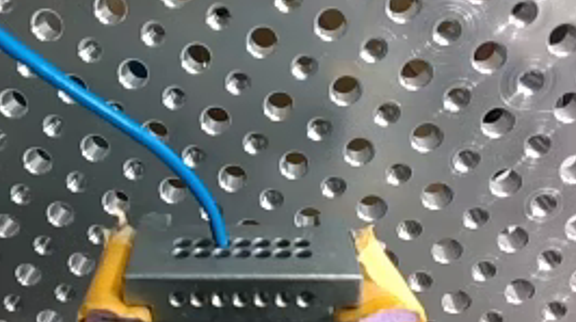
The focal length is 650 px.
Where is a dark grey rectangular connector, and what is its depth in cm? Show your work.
Position in the image: (284, 277)
Endpoints: (129, 267), (360, 282)
Span in the image = √((360 - 129)² + (282 - 267)²) = 231 px
Physical span ≈ 4.0 cm
Depth = focal length · physical span / span in the image = 650 · 4.0 / 231 = 11.3 cm
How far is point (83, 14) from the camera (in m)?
0.190
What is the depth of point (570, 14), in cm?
17.7
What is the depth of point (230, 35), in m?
0.188
